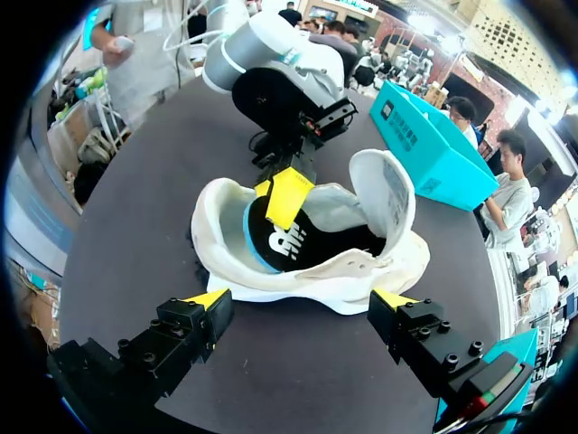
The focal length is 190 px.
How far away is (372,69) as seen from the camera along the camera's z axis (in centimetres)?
177.4

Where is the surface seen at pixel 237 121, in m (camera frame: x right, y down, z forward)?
(-0.140, -0.218, 0.353)

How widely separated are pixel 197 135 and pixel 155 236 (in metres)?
0.223

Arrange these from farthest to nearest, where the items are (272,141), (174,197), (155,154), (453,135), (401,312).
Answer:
(453,135) → (155,154) → (174,197) → (272,141) → (401,312)

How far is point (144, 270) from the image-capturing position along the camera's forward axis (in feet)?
0.562

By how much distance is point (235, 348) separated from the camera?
0.161m

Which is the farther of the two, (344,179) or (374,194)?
(344,179)

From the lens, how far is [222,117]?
353 mm

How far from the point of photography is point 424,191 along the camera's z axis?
13.85 inches

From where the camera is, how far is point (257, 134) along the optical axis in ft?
1.111

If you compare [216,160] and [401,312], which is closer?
[401,312]

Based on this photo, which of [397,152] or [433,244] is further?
[397,152]

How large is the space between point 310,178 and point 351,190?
19.5 cm

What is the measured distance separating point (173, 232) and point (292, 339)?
19.6 cm

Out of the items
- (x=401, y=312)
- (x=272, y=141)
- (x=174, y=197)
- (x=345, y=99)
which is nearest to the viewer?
(x=401, y=312)

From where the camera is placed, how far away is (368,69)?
174.3cm

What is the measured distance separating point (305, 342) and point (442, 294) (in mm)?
256

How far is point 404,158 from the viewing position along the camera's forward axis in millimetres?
375

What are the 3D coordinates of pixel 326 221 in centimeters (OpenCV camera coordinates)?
(2.3, 0.0, 17.8)

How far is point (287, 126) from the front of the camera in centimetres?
17.3

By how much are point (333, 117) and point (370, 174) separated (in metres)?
0.063

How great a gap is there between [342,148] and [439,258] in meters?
0.299

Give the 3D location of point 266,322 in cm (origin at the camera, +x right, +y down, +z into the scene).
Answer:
(-3.8, 10.9, 18.5)
